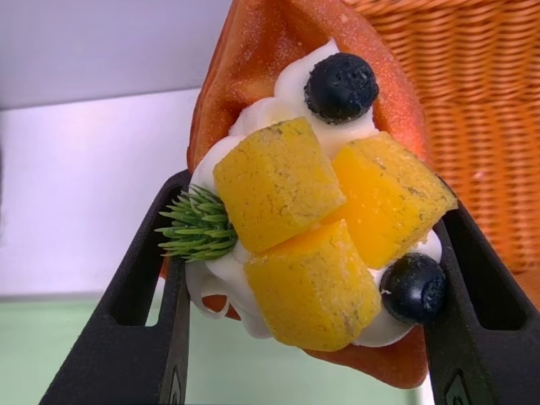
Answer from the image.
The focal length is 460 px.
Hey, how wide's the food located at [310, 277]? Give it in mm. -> ~23 millimeters
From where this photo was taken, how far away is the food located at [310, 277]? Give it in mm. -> ~85 millimeters
